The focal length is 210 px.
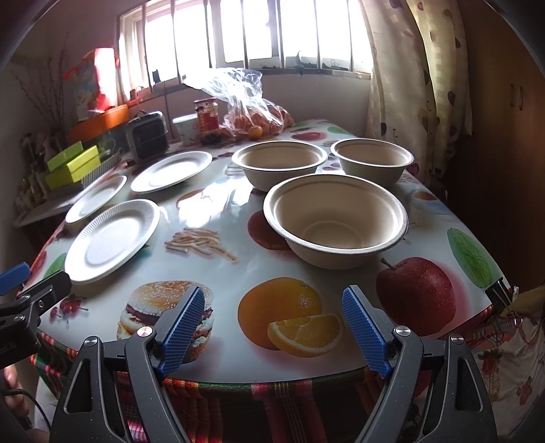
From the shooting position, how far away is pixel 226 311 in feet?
0.50

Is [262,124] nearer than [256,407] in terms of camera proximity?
No

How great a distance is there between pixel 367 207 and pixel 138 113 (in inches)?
24.62

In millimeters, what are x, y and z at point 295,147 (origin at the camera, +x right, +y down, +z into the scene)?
(37, -135, 316)

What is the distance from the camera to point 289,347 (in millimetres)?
128

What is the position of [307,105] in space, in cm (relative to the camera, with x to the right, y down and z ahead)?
(13.5, -48.5, 69.7)

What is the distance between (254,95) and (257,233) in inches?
20.71

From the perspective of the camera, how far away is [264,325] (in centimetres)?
14.2

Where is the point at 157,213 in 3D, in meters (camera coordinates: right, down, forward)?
(-0.154, -0.024, 0.253)

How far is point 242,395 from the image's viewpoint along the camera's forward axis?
0.345ft

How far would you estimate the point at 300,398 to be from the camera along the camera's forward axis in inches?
4.08

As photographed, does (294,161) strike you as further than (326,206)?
Yes

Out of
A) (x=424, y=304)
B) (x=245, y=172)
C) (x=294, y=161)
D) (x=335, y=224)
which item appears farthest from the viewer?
(x=294, y=161)

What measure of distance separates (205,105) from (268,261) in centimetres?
48.6

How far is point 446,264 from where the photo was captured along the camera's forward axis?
0.16m

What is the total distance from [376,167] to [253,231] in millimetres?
169

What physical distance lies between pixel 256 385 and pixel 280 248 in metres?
0.13

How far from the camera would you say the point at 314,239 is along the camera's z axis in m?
0.21

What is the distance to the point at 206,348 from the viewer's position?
0.423ft

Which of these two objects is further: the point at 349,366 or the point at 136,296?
the point at 136,296

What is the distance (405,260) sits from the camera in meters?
0.17

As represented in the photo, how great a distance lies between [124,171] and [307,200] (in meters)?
0.53

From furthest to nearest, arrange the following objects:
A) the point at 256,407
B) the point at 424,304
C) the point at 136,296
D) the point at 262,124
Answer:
the point at 262,124 > the point at 136,296 > the point at 424,304 > the point at 256,407
